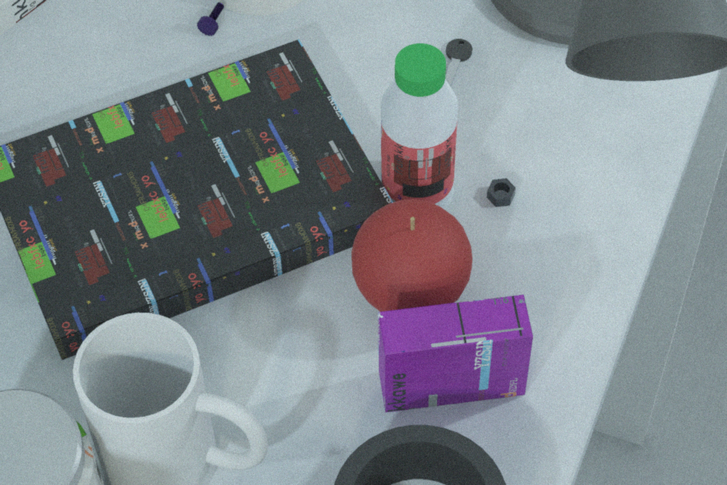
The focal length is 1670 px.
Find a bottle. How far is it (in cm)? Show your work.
Pixel: (419, 128)
Edge pixels: (381, 124), (455, 127)
Apparent span = √((455 - 381)² + (127 - 124)²) = 74 px
Physical span ≈ 4.5 cm
Distance = focal length · physical span / apparent span = 1670 · 4.5 / 74 = 101.6 cm
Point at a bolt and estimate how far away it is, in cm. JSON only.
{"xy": [210, 21], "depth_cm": 114.4}
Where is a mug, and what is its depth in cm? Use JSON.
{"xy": [147, 383], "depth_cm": 96.2}
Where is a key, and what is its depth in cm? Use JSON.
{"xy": [457, 56], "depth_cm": 113.8}
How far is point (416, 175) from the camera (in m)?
1.026
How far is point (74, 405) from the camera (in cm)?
99.6
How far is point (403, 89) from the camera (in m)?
0.976
